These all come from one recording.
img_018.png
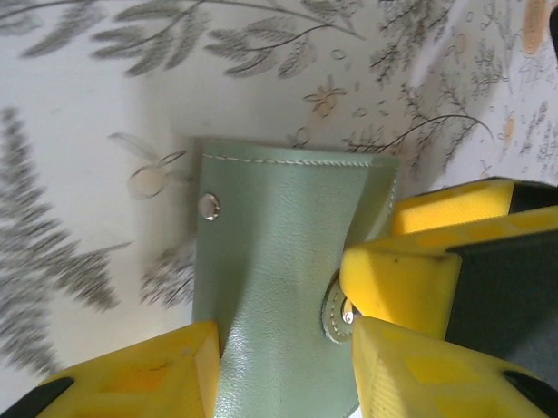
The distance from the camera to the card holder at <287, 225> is 9.6 centimeters.
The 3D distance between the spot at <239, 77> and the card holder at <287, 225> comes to 4.3 centimeters.
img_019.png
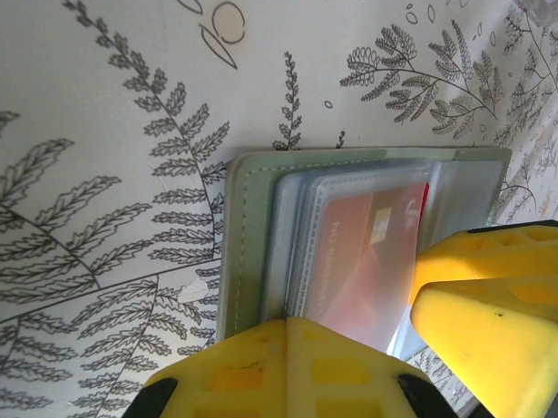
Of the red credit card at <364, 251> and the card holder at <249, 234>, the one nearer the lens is the card holder.
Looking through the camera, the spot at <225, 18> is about 6.7 centimeters away.
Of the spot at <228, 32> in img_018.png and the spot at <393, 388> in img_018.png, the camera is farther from the spot at <228, 32> in img_018.png.
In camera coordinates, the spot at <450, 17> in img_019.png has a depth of 11.4 centimeters.
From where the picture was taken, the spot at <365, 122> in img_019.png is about 10.3 centimeters away.
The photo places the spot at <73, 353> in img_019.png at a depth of 6.9 centimeters.
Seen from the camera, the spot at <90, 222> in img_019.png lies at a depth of 6.3 centimeters.
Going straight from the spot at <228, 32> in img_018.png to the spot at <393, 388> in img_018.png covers 9.0 centimeters.
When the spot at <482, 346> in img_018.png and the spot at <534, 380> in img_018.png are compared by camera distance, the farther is the spot at <482, 346> in img_018.png.
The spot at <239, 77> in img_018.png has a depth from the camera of 9.7 centimeters.
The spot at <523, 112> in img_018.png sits 24.0 centimeters from the camera.
